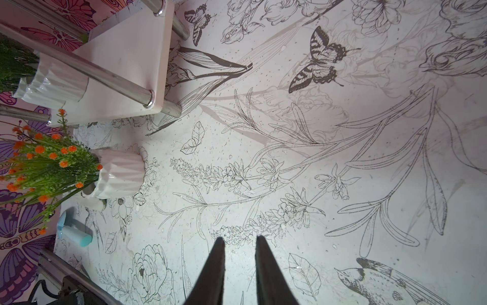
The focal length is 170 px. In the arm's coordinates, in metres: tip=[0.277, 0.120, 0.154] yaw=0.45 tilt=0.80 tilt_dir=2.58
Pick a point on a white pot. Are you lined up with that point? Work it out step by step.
White pot: pixel (122, 173)
Going straight down, the gripper lands at: (293, 212)
Error right in the image: about -0.308 m
Error up in the image: about 0.051 m
Image right, in the arm's axes = (cos(yaw), sin(yaw)) = (cos(0.45), sin(0.45)) = (0.900, 0.435)
Image up, in the arm's axes = (-sin(yaw), cos(yaw)) = (-0.435, 0.900)
Move = error right * image right + error up * image up = -0.308 * (0.900, 0.435) + 0.051 * (-0.435, 0.900) = (-0.299, -0.088) m
New position = tip + move = (0.277, 0.120) + (-0.299, -0.088) = (-0.022, 0.032) m
Distance to move = sqrt((-0.299)^2 + (-0.088)^2) = 0.312 m
Lined up (within 0.02 m)? 0.312 >= 0.02, so no
